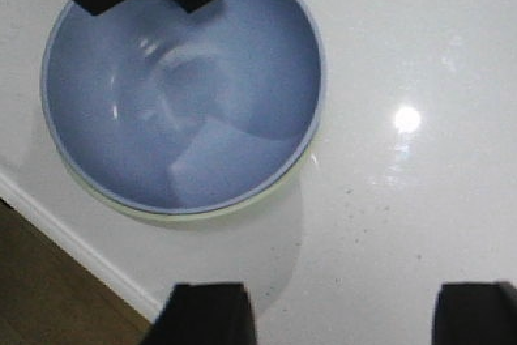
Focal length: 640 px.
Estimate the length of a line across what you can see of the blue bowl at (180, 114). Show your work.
Real span ≈ 13.5 cm
Opposite edges: (59, 149), (314, 29)
Span in the image = √((314 - 59)² + (149 - 29)²) = 282 px
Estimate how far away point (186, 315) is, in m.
0.100
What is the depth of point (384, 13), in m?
0.431
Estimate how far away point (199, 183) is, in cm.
34.2
